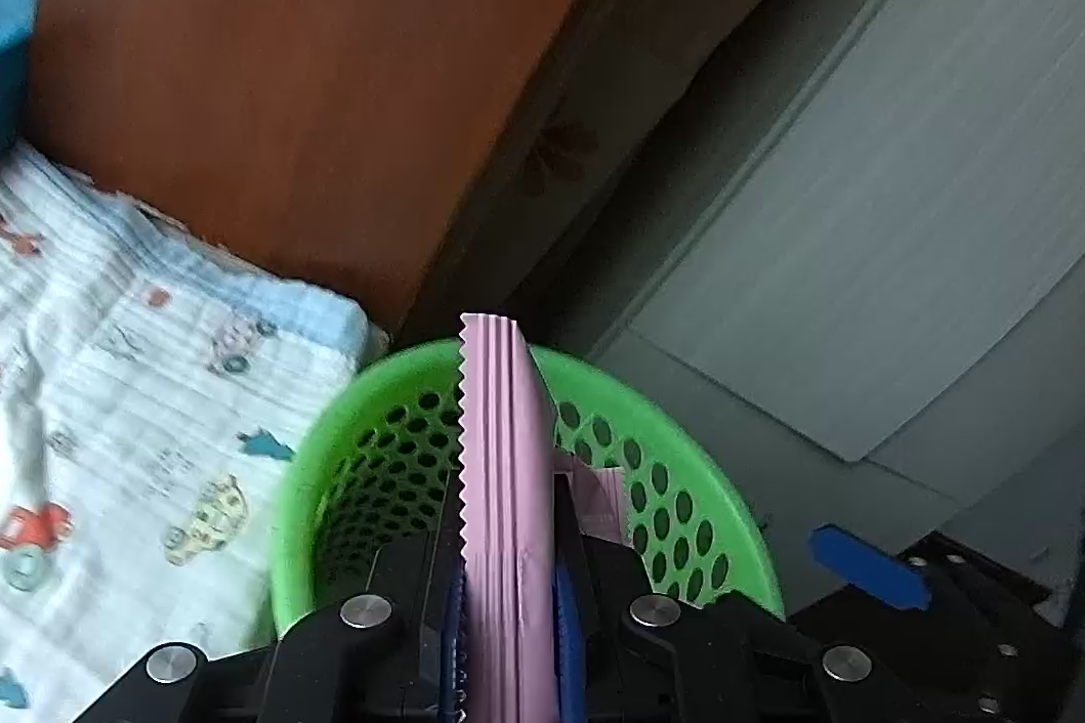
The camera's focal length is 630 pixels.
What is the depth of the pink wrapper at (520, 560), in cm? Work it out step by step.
Real span ≈ 1.4 cm
Edges: (463, 560), (555, 560)
Apparent span = 555 - 463 = 92 px
Distance = focal length · real span / apparent span = 630 · 1.4 / 92 = 9.6 cm
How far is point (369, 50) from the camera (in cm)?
27.2
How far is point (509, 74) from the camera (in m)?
0.271
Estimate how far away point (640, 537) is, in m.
0.384
